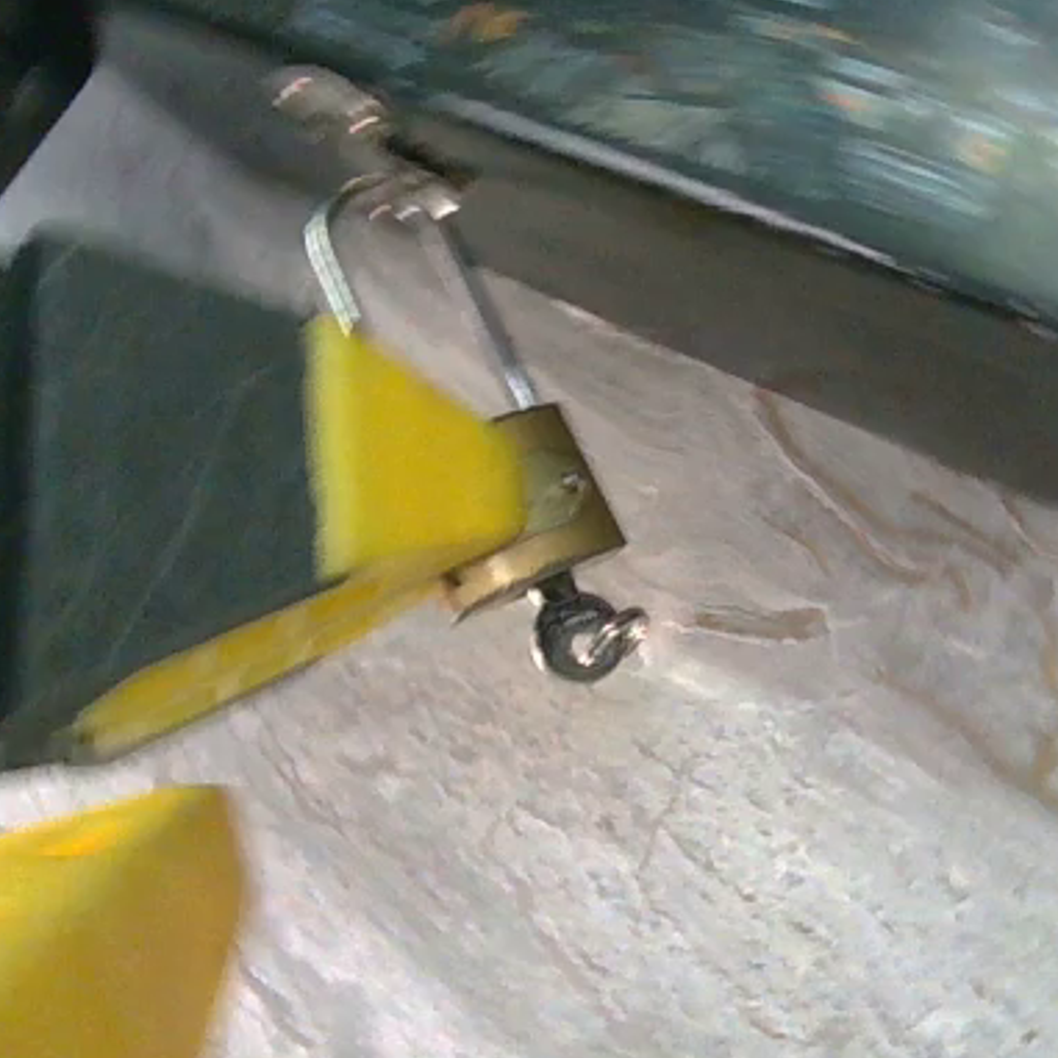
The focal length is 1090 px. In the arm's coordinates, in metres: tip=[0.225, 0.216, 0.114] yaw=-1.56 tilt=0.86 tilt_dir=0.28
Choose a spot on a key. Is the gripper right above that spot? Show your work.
Key: at (584, 640)
Where the gripper would land: (861, 837)
Gap right in the picture ≈ -0.035 m
Gap up in the picture ≈ 0.029 m
Picture right, in the arm's axes = (cos(yaw), sin(yaw)) = (cos(-1.56), sin(-1.56)) = (0.011, -1.000)
Picture up, in the arm's axes = (-sin(yaw), cos(yaw)) = (1.000, 0.011)
Move = gap right × picture right + gap up × picture up = -0.035 × (0.011, -1.000) + 0.029 × (1.000, 0.011) = (0.029, 0.035) m
Target = tip + move = (0.225, 0.216) + (0.029, 0.035) = (0.254, 0.251) m
Distance to move = √(0.029² + 0.035²) = 0.045 m
Lined up (within 0.02 m)? 0.045 ≥ 0.02, so no
